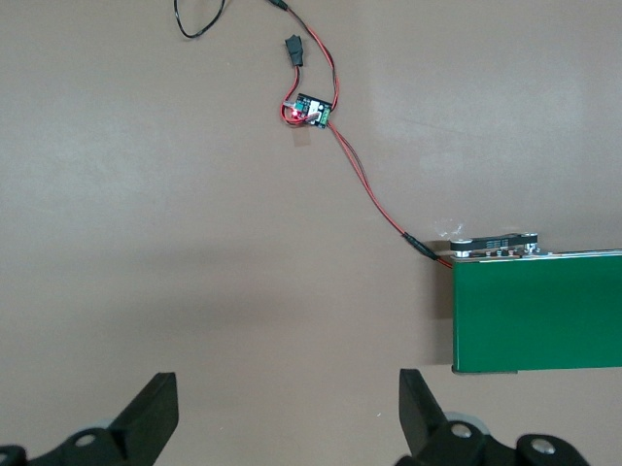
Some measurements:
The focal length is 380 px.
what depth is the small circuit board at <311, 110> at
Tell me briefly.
Looks like 512 millimeters.
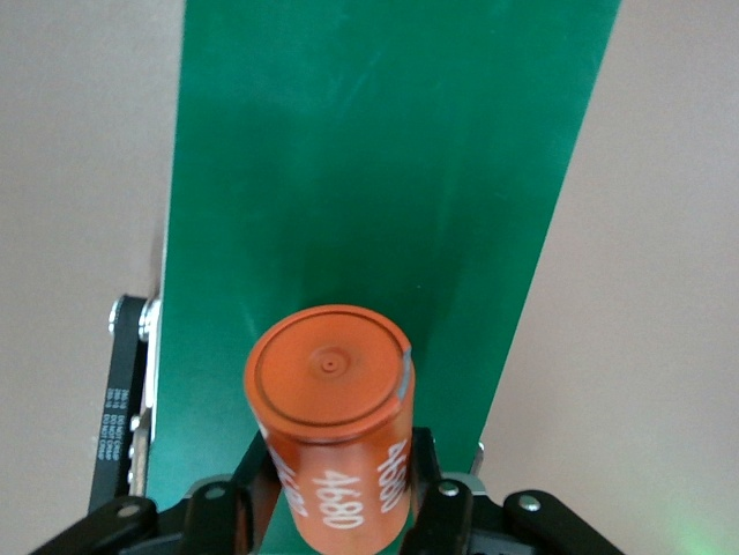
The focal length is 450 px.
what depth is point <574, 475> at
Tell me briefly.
Looks like 331 millimeters.
